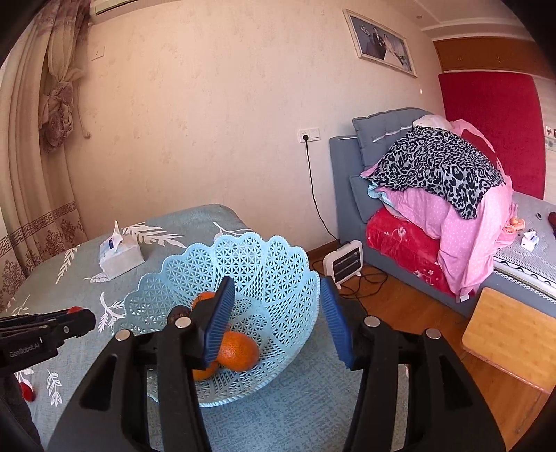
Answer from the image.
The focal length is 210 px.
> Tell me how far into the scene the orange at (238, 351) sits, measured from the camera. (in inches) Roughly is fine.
6 in
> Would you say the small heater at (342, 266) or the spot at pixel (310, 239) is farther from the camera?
the spot at pixel (310, 239)
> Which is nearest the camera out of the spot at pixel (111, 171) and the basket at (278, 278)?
the basket at (278, 278)
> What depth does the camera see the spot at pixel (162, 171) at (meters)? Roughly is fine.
1.04 m
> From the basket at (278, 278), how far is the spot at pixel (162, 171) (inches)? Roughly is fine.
43 in
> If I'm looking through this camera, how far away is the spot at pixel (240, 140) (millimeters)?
1184 mm
